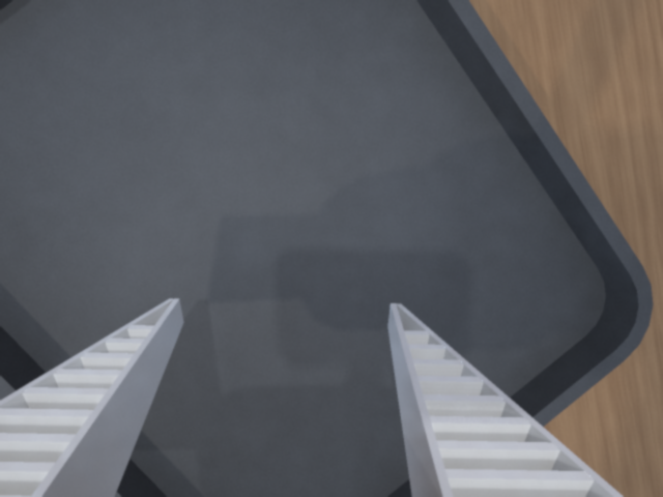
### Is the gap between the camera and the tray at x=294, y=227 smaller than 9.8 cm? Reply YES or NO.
NO.

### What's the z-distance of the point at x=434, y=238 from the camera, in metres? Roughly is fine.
0.17 m from the camera.

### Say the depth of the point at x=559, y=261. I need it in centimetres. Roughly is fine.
The camera is 18 cm from the point at x=559, y=261.

